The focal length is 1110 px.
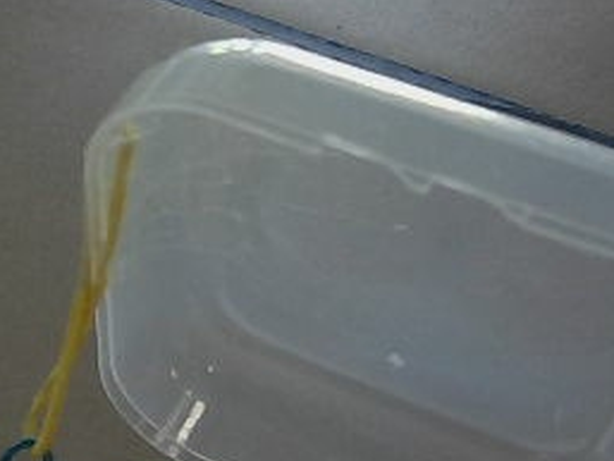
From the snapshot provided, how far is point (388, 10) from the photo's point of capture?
0.465 metres

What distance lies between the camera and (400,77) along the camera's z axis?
430mm

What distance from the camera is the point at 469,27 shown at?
0.462 m

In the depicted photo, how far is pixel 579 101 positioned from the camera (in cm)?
43.4

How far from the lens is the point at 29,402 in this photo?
0.288 m

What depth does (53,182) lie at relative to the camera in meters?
0.354

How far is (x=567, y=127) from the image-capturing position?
1.378 feet

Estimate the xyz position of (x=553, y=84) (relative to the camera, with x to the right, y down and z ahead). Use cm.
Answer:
(9.3, -5.6, 44.1)

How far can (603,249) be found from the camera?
21.7 centimetres

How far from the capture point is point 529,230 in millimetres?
228
